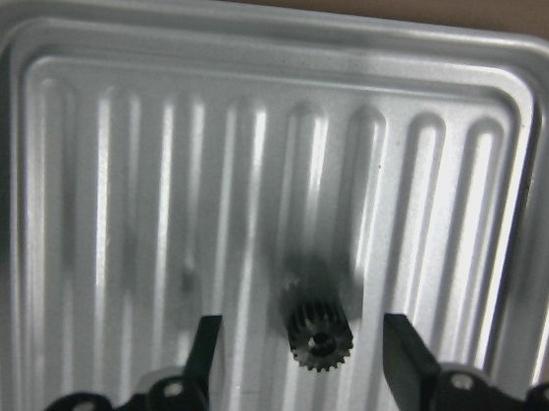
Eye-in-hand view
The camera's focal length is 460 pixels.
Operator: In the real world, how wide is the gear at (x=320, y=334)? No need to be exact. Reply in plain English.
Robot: Just about 0.02 m.
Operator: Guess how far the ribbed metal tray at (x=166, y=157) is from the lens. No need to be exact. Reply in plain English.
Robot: Approximately 0.15 m.
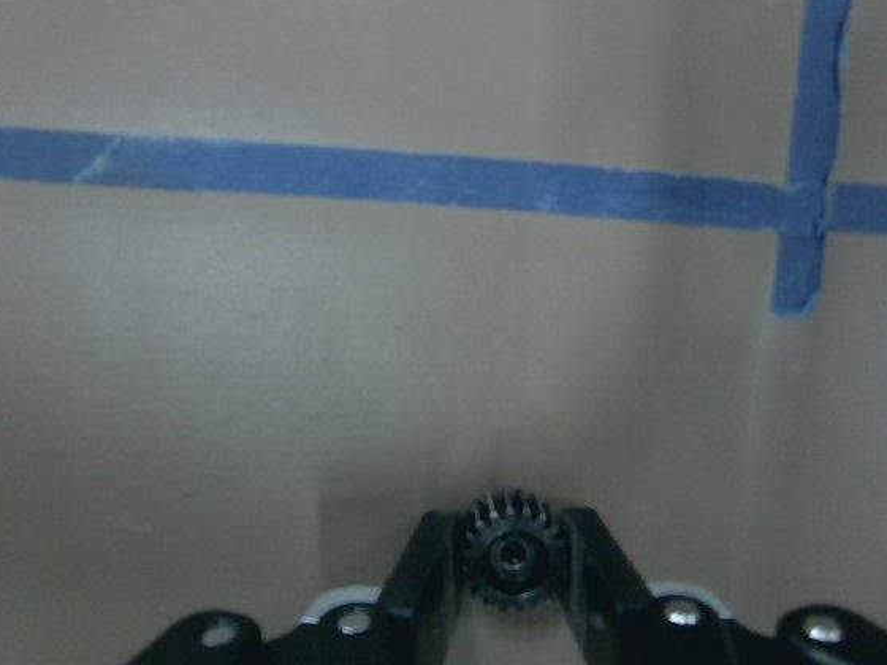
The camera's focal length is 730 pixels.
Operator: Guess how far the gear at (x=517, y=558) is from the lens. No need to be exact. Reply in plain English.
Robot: Approximately 0.14 m.
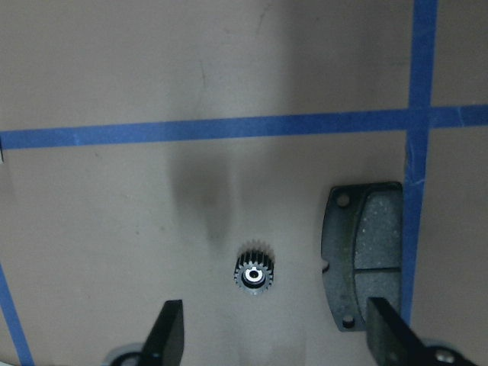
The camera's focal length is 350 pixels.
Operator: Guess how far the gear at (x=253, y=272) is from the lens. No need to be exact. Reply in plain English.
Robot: Approximately 0.19 m.
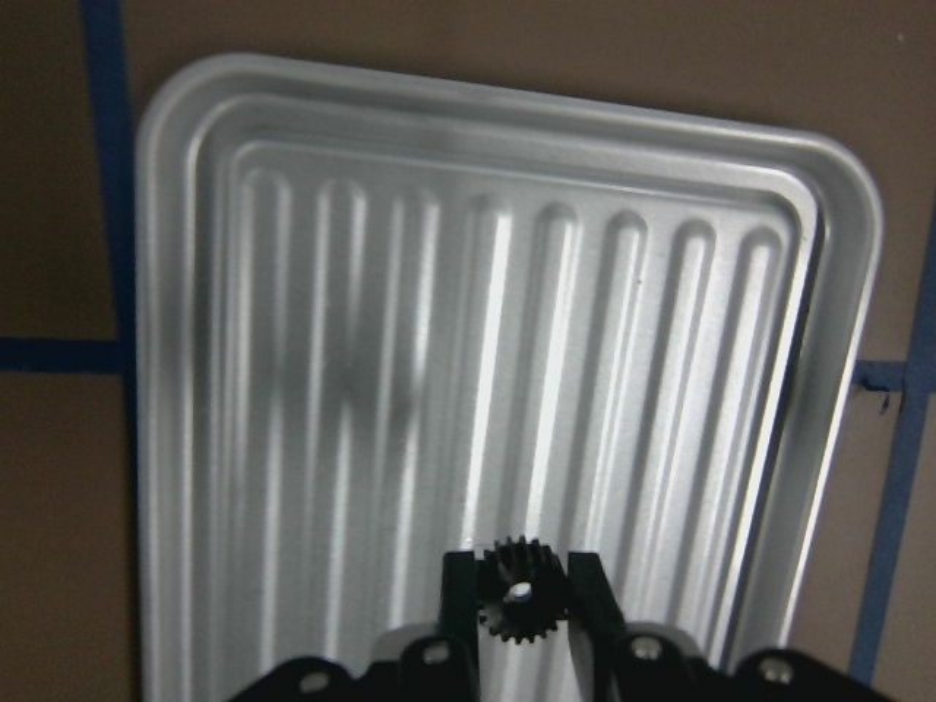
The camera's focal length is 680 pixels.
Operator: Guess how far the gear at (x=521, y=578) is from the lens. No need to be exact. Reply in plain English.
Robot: Approximately 0.14 m.
